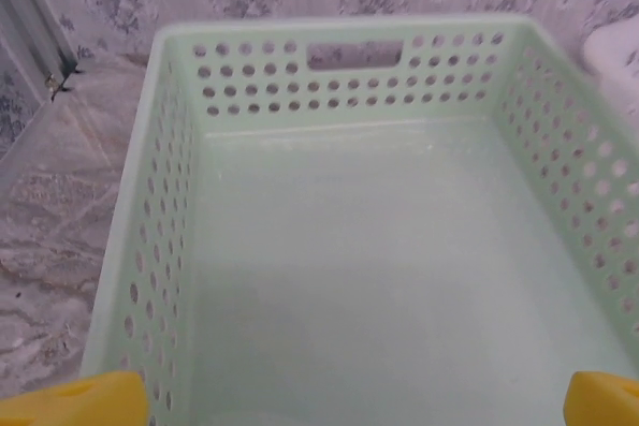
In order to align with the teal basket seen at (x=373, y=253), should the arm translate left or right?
Right, I think.
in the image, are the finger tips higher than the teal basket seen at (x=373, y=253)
No.
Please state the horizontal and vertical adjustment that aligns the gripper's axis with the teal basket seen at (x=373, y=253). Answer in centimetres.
The gripper should go 1.2 centimetres to the right and 5.0 centimetres down.
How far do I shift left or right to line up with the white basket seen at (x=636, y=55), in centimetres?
Should be 17.1 centimetres to the right.
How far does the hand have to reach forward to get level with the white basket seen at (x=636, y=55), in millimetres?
210 millimetres or so.
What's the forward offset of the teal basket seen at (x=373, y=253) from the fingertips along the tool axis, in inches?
It's 6.4 inches.
